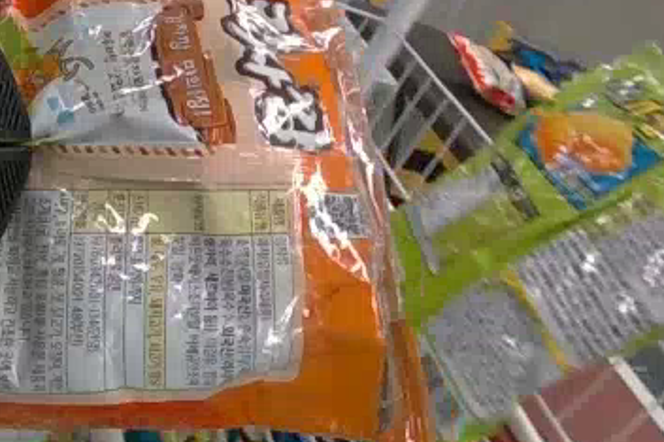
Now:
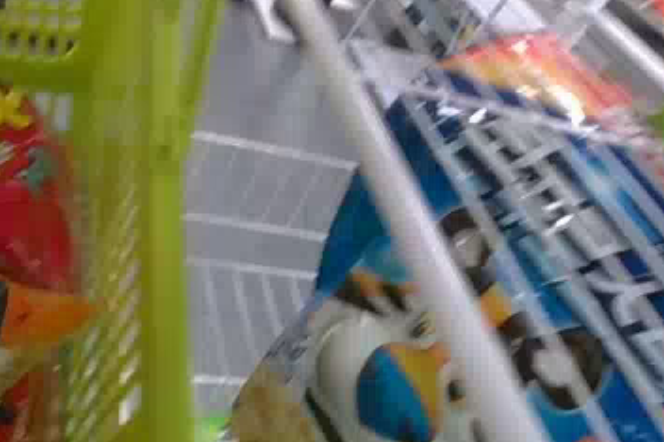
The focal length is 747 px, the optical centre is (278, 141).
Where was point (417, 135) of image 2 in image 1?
hidden
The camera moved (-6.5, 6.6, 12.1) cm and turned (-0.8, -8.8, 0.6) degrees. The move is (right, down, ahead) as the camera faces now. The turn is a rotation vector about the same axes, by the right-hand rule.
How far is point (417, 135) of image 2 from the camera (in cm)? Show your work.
In image 1: hidden, so can't triangulate
Estimated depth ≈ 41.0 cm
